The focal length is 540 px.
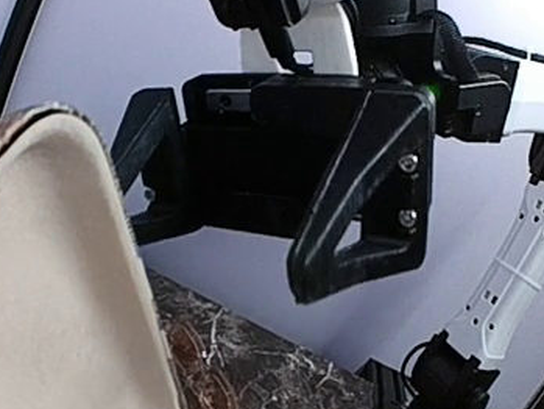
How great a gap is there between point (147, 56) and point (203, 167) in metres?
0.59

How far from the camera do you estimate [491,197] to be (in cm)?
72.2

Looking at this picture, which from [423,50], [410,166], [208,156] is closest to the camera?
[410,166]

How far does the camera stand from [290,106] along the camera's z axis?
20.1cm

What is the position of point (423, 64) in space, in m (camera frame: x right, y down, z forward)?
(0.087, -0.080, 0.293)

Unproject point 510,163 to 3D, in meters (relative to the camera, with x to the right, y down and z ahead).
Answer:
(0.337, -0.065, 0.709)

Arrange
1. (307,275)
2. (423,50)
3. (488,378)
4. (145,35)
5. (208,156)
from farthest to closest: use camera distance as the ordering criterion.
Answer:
(145,35)
(488,378)
(423,50)
(208,156)
(307,275)

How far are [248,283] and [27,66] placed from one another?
0.50 metres

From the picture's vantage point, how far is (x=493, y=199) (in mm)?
722

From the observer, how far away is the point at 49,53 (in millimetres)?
790

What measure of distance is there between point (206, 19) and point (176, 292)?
391 millimetres

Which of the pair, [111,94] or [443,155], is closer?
[443,155]

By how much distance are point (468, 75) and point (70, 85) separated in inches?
26.28

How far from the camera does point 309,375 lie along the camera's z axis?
648mm

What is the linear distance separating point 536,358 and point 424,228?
27.39 inches

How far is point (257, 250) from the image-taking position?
2.538ft

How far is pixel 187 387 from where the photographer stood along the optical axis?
19.87 inches

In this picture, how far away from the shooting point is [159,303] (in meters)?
0.65

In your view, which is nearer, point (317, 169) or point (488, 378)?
point (317, 169)

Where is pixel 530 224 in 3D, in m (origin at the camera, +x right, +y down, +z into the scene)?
(0.256, 0.013, 0.489)

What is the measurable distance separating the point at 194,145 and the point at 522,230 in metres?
0.39

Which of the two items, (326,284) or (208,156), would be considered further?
(208,156)

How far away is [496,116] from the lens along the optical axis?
1.010ft
